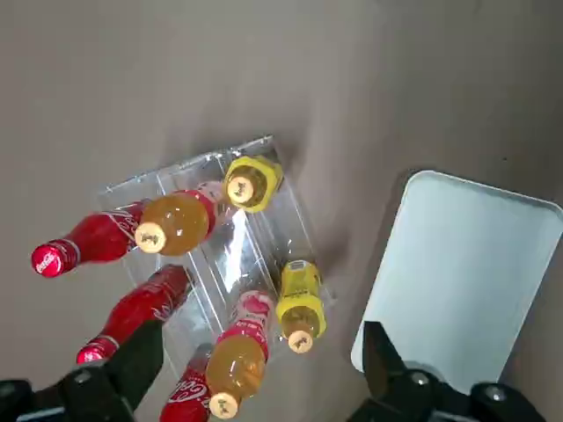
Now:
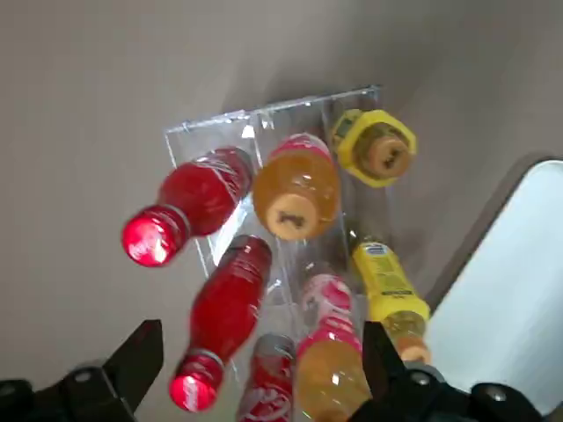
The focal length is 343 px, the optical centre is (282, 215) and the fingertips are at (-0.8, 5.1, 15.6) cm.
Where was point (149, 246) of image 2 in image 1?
[47, 264]
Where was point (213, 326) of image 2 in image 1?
[118, 321]
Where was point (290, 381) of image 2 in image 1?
[205, 372]
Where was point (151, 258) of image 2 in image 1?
[49, 271]
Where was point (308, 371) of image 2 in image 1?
[214, 360]
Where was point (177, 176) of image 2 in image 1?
[82, 222]
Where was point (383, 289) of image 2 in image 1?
[287, 293]
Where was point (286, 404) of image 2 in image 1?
[202, 390]
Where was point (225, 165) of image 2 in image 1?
[123, 211]
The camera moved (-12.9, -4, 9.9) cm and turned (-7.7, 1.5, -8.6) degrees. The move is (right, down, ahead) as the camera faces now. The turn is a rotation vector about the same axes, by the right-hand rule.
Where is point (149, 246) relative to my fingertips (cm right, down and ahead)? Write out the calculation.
In image 1: (47, 264)
Lens distortion: small
Without the rotation = (47, 264) rotated by (7.7, -1.5, 8.6) degrees = (33, 181)
Disparity in x = 33 - 149 = -116 px
Pixels from centre = 33 - 282 = -249 px
Depth = (focal length * move right - pixels from centre * move ahead) / disparity = (343 * (-12.9) - (-249) * 9.9) / (-116) = (-4424.7 - (-2465.1)) / (-116) = -1959.6 / (-116) = 16.9 cm
Right of the camera = (x - centre x) * depth / focal length = (149 - 282) * 16.9 / 343 = -6.6 cm
Down from the camera = (y - centre y) * depth / focal length = (246 - 215) * 16.9 / 343 = 1.5 cm
From the fingertips = (right, down, depth) - fingertips = (-6.6, 1.5, 16.9) - (-0.8, 5.1, 15.6) = (-5.8, -3.6, 1.3) cm
Would closing now pinch that exact spot? no
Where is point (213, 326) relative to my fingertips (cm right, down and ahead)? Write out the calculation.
In image 1: (118, 321)
Lens distortion: small
Without the rotation = (118, 321) rotated by (7.7, -1.5, 8.6) degrees = (101, 248)
Disparity in x = 101 - 213 = -112 px
Pixels from centre = 101 - 282 = -181 px
Depth = (focal length * move right - pixels from centre * move ahead) / disparity = (343 * (-12.9) - (-181) * 9.9) / (-112) = (-4424.7 - (-1791.9)) / (-112) = -2632.8 / (-112) = 23.5 cm
Right of the camera = (x - centre x) * depth / focal length = (213 - 282) * 23.5 / 343 = -4.7 cm
Down from the camera = (y - centre y) * depth / focal length = (326 - 215) * 23.5 / 343 = 7.6 cm
From the fingertips = (right, down, depth) - fingertips = (-4.7, 7.6, 23.5) - (-0.8, 5.1, 15.6) = (-3.9, 2.5, 7.9) cm
Would closing now pinch that exact spot? no
